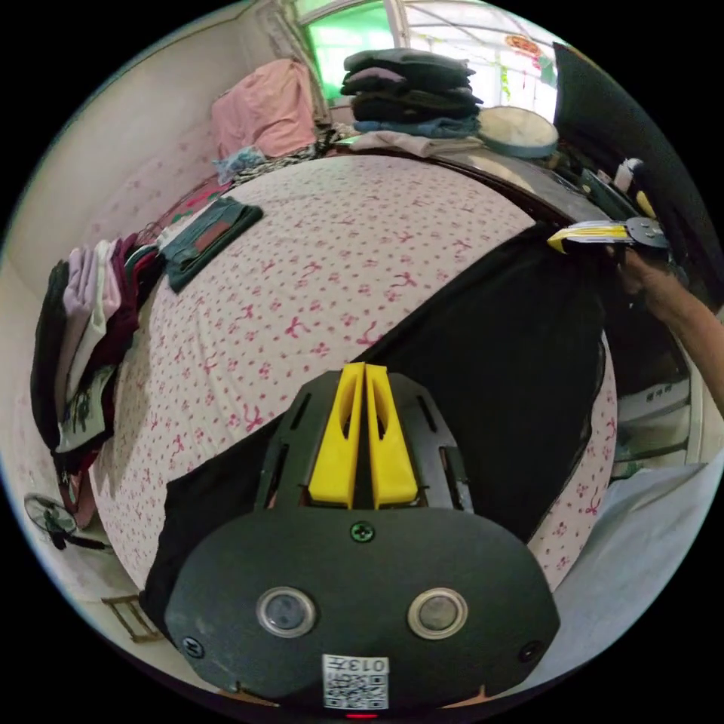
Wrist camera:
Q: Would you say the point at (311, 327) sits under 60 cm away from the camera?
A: Yes
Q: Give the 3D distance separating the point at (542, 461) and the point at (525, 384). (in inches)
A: Approximately 4 in
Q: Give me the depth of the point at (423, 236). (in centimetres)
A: Approximately 31 cm
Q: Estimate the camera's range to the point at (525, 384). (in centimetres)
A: Approximately 20 cm
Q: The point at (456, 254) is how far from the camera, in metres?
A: Approximately 0.29 m
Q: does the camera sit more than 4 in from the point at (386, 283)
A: Yes
